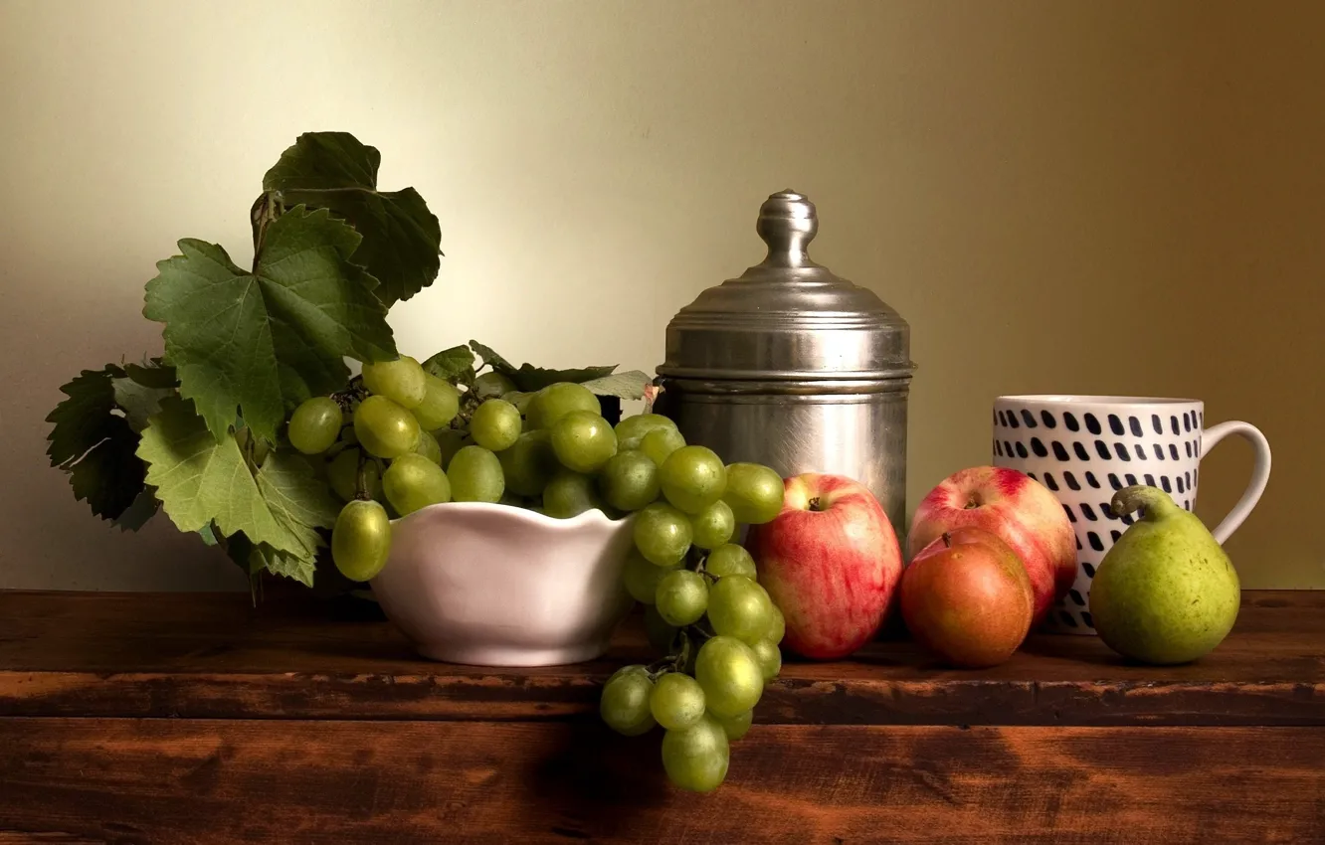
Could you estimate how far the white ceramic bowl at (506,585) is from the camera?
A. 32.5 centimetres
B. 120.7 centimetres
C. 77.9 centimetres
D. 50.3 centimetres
C. 77.9 centimetres

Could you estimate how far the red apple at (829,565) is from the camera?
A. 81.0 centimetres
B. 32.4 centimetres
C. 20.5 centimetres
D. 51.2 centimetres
A. 81.0 centimetres

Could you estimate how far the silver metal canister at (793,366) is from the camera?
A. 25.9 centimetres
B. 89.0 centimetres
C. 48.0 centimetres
B. 89.0 centimetres

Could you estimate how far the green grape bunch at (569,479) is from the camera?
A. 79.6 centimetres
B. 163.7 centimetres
A. 79.6 centimetres

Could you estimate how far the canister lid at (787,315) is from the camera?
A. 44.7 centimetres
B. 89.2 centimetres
B. 89.2 centimetres

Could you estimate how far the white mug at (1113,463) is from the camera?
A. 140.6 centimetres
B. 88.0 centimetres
B. 88.0 centimetres

